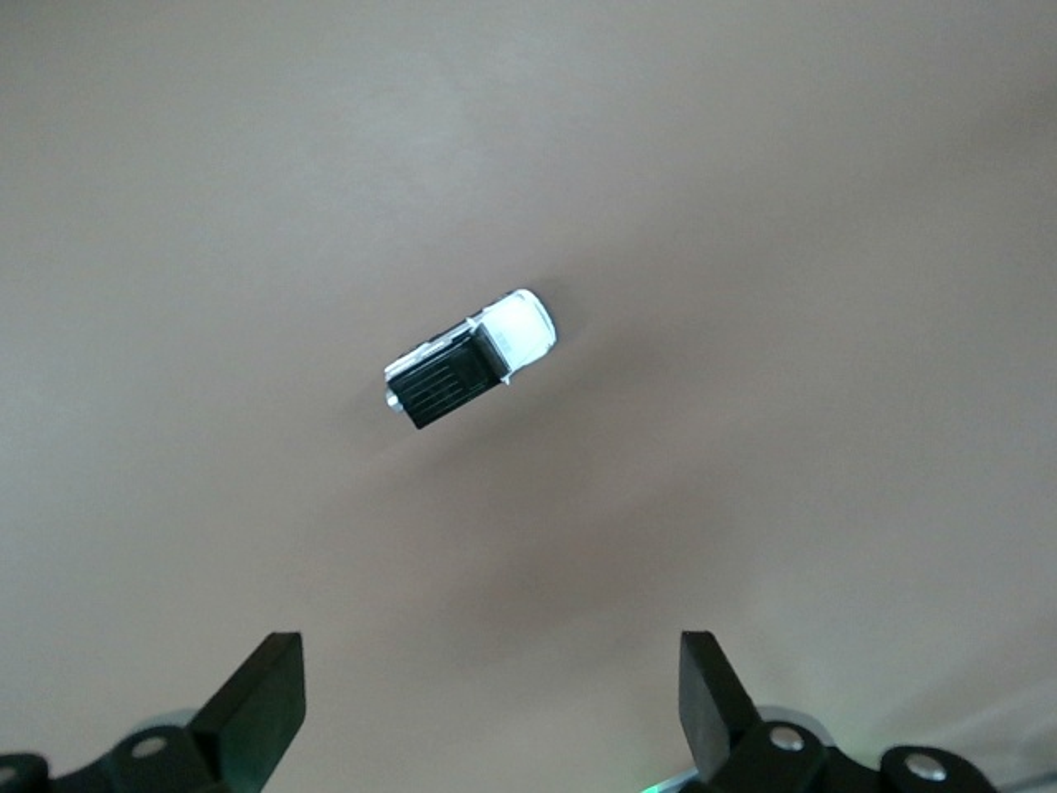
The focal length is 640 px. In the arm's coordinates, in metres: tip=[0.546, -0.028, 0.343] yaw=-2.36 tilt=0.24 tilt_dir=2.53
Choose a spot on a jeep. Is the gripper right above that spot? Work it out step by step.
Jeep: pixel (469, 360)
Going straight down, the gripper lands at: (499, 350)
Offset right in the image ≈ -0.021 m
Offset up in the image ≈ -0.004 m
Image right, in the arm's axes = (cos(yaw), sin(yaw)) = (cos(-2.36), sin(-2.36)) = (-0.710, -0.704)
Image up, in the arm's axes = (-sin(yaw), cos(yaw)) = (0.704, -0.710)
Move = offset right × image right + offset up × image up = -0.021 × (-0.710, -0.704) + (-0.004) × (0.704, -0.710) = (0.012, 0.018) m
Goal = tip + move = (0.546, -0.028) + (0.012, 0.018) = (0.558, -0.010) m
Length of the move = √(0.012² + 0.018²) = 0.022 m
Lined up (within 0.02 m)? 0.022 ≥ 0.02, so no
